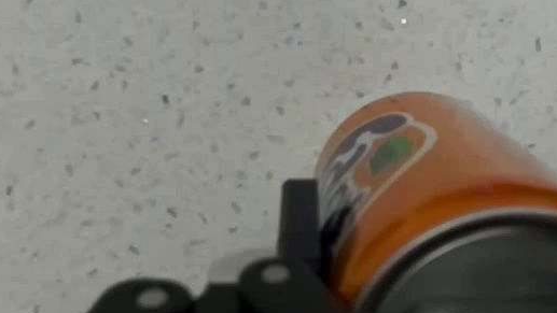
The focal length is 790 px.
camera to the can at 440,157 distance pls
Report lengths in millimeters. Answer: ~149 mm
camera to pixel 9,82 distance pls
Report lengths in millimeters. Answer: ~214 mm
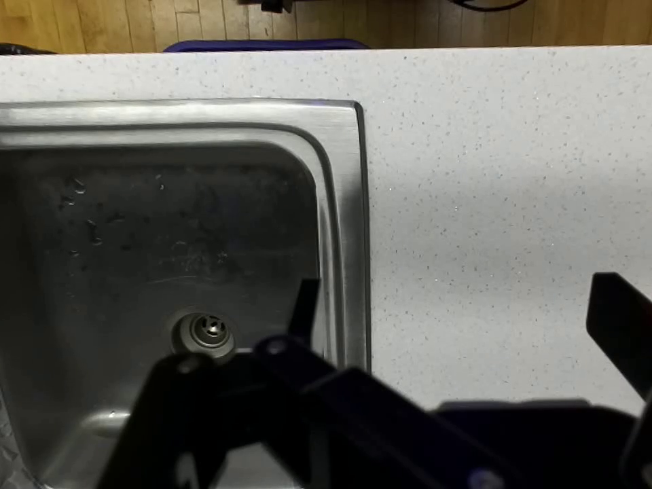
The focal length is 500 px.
camera to pixel 586,117 distance pls
Report lengths in millimeters. Answer: ~438 mm
camera to pixel 94,384 distance pls
Report lengths in millimeters. Answer: ~688 mm
